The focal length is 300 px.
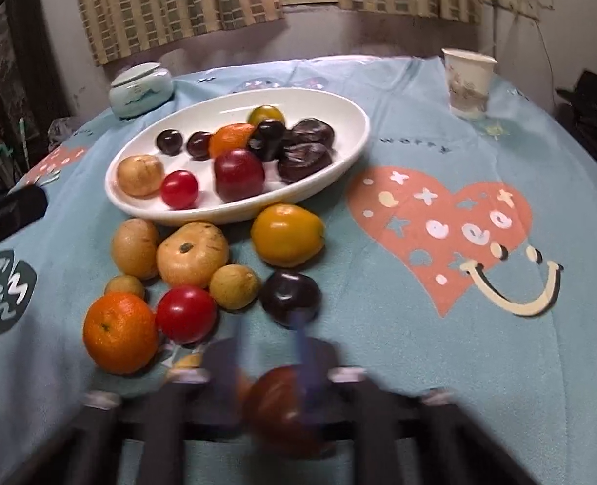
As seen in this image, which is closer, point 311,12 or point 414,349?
point 414,349

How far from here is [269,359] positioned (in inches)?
5.63

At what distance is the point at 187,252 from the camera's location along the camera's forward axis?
168mm

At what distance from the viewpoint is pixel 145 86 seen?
448mm

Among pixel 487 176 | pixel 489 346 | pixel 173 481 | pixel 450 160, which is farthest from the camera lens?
pixel 450 160

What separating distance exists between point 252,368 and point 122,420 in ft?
0.279

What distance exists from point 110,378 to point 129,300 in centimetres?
5.1

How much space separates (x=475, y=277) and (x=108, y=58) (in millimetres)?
1482

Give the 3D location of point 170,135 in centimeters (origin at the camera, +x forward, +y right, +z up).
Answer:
(29.2, -13.8, 11.8)

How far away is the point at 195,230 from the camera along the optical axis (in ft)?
0.573

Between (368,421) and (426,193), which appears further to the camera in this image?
(426,193)

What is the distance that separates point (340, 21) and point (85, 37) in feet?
3.895

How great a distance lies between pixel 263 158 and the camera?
21.6 centimetres

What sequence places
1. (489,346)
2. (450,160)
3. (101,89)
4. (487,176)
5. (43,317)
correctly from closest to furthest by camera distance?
(489,346), (43,317), (487,176), (450,160), (101,89)

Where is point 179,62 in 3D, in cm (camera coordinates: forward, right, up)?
(101.7, -48.0, 75.8)

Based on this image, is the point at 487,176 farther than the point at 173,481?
Yes

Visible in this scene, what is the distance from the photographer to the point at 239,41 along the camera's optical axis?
94.1cm

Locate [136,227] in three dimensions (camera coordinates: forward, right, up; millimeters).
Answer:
(174, -104, 10)

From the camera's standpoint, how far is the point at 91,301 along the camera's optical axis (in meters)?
0.177

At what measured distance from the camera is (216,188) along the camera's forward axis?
20.2cm

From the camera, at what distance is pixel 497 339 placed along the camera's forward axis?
130 mm

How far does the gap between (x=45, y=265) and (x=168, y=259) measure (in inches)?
6.37

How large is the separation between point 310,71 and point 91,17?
3.843 feet
